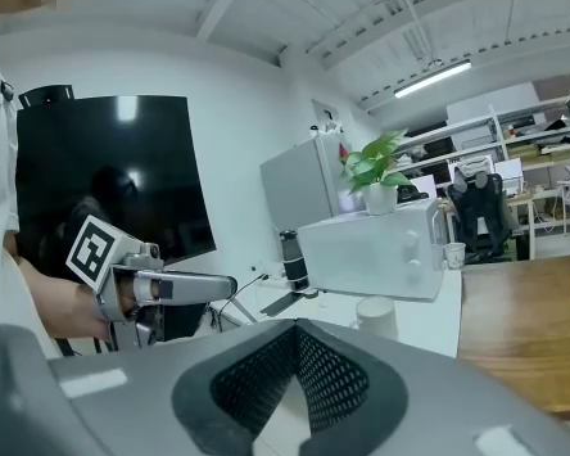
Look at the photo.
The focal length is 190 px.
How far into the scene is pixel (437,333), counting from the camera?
0.31 m or so.
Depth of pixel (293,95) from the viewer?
Roughly 1.76 m.
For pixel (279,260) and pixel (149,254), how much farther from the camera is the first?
1.23 m, approximately.
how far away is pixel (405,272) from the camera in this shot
Pixel (405,272) sits about 0.46 m away.
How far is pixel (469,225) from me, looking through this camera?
Around 1.36 m.
